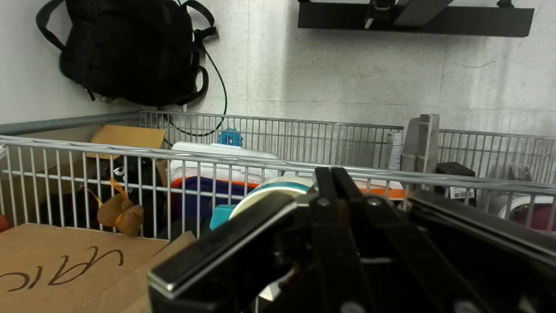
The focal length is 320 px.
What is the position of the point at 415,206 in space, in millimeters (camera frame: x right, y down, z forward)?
(53, 19, 123)

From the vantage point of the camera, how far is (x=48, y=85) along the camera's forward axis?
31.16 inches

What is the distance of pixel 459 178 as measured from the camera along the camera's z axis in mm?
343

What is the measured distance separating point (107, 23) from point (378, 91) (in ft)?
2.573

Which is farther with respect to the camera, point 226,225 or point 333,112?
point 333,112

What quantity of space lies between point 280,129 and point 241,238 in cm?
95.8

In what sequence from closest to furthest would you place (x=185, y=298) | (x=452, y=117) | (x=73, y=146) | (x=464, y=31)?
(x=185, y=298) < (x=73, y=146) < (x=464, y=31) < (x=452, y=117)

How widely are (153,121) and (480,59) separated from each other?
108.3 centimetres

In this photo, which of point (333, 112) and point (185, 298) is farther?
point (333, 112)

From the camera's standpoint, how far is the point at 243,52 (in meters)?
1.099

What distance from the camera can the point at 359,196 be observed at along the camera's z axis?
0.442 feet

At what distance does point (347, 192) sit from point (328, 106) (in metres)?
0.953

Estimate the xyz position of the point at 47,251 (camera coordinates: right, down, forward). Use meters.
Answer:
(-0.270, 0.112, 0.375)

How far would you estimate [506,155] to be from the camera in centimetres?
88.5

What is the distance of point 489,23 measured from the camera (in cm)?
85.3

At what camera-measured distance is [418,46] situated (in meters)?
0.981

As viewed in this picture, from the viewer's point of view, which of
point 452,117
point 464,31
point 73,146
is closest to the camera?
point 73,146

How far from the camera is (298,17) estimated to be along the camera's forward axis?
36.92 inches

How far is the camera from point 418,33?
97.5 cm

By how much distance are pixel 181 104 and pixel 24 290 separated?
0.862 metres

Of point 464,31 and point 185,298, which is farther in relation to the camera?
point 464,31

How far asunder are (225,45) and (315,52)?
0.314m

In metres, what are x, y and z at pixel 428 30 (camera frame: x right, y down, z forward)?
(0.420, -0.349, 0.885)
